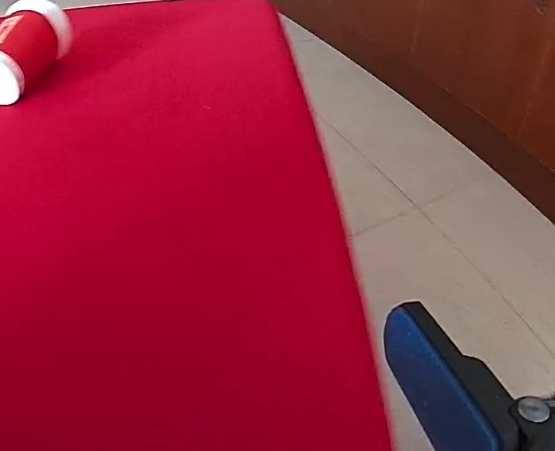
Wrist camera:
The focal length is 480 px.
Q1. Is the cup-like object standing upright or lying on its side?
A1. lying on its side

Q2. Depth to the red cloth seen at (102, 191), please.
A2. ~27.2 cm

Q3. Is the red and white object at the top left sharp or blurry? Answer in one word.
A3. Blurry

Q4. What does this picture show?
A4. A red-covered table with a red and white cup-like object at its far left corner, a tiled floor and brown wooden panelling beyond, and a blue and black gripper finger at the lower right.

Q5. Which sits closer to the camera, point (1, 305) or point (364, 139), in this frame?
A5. point (1, 305)

